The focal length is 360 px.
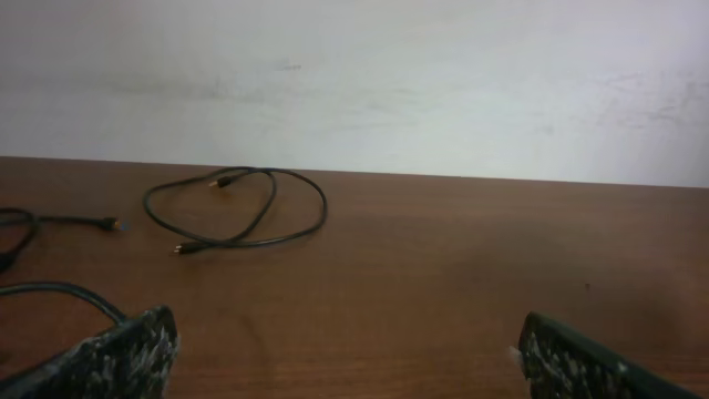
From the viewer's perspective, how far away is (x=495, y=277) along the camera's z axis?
409 millimetres

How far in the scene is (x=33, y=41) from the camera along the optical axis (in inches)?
20.35

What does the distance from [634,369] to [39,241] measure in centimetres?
52.8

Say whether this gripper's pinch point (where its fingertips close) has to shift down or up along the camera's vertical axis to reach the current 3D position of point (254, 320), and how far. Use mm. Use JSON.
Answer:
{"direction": "down", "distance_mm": 76}

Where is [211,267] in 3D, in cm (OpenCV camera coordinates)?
(-15.6, 7.3, 38.6)

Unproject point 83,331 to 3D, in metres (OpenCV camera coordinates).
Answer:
(-0.230, 0.111, 0.300)

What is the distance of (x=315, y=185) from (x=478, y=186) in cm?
28.3

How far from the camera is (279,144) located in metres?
0.610

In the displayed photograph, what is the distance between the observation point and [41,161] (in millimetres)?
581

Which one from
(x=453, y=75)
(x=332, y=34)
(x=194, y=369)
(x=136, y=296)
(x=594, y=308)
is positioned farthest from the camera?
(x=453, y=75)

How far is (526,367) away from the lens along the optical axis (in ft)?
0.308

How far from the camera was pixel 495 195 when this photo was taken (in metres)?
0.601

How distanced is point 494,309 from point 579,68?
45.2 cm

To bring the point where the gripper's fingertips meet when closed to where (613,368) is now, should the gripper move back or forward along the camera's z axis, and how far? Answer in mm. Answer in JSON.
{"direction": "back", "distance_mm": 30}

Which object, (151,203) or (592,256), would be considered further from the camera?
(151,203)

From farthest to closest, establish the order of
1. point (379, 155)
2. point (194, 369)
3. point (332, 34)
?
point (379, 155) > point (332, 34) > point (194, 369)

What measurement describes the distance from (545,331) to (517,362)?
0.871 ft

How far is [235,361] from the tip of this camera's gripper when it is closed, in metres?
0.235

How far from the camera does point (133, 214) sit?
0.464 meters

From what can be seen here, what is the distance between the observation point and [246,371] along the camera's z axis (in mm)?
280

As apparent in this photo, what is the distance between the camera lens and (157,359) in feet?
0.280

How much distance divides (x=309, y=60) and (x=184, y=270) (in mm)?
355

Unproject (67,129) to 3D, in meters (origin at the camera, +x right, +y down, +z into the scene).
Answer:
(-0.467, -0.115, 0.576)

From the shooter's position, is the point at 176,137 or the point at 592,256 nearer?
the point at 592,256

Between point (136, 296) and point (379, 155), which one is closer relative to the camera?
point (136, 296)

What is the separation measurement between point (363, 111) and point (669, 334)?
0.473m

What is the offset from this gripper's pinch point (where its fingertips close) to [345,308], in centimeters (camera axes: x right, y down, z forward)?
(-0.9, 7.1, 25.3)
